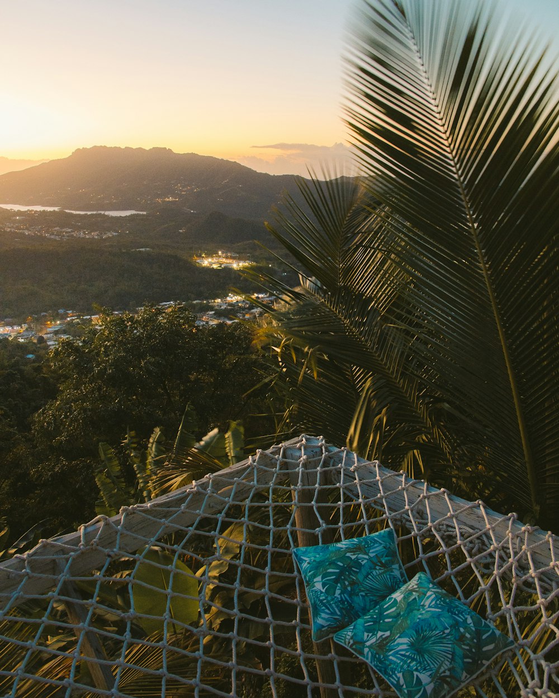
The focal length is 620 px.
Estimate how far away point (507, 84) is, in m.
2.947
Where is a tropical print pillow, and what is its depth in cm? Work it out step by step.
Pixel: (348, 578)
Endpoints: (310, 608), (396, 542)
Apparent size = √((396 − 310)² + (608 − 542)²) = 108 px
True size ≈ 49.2 cm
Distance from the camera = focal length × true size / apparent size = 620 × 49.2 / 108 = 282.4 cm
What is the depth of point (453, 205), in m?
3.101
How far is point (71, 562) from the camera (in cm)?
280.6
